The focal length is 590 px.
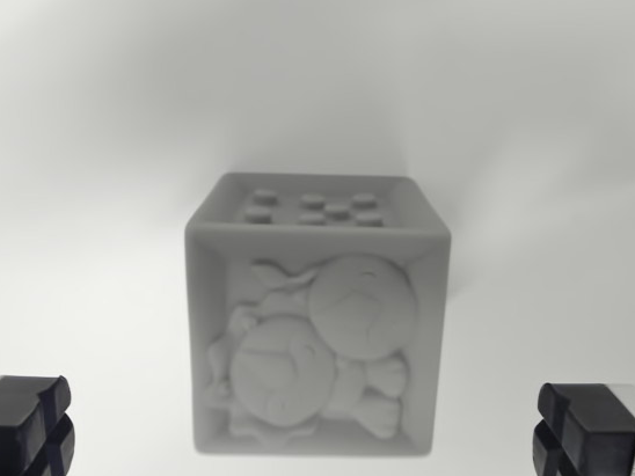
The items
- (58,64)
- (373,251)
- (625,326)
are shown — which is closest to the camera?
(373,251)

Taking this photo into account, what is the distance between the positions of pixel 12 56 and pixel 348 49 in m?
0.090

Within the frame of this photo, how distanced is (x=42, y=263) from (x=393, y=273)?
4.42 inches

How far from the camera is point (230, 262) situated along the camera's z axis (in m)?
0.123

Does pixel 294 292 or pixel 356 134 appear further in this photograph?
pixel 356 134

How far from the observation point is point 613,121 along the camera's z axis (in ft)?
0.531

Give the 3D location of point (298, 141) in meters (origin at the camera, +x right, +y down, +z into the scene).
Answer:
(-0.005, -0.027, 0.165)

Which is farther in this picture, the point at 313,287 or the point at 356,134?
the point at 356,134

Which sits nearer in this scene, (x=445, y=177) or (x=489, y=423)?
(x=445, y=177)

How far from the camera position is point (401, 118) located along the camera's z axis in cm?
16.3

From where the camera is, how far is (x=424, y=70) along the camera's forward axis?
158 millimetres

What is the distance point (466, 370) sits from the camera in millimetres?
186

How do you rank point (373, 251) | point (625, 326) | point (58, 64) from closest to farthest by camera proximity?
point (373, 251) < point (58, 64) < point (625, 326)

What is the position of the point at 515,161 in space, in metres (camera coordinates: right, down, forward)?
(0.056, -0.022, 0.166)

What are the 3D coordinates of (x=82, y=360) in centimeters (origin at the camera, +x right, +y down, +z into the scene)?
(-7.5, 3.9, 18.7)

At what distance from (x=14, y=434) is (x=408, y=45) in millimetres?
126

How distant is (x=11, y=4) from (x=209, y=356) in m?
0.107

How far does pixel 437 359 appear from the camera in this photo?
0.129 m

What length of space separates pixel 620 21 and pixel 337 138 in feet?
0.259

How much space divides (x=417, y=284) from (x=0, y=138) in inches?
4.87

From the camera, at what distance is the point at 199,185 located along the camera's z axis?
6.66 inches

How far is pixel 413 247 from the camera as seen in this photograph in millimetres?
122

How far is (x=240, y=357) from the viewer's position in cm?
12.9
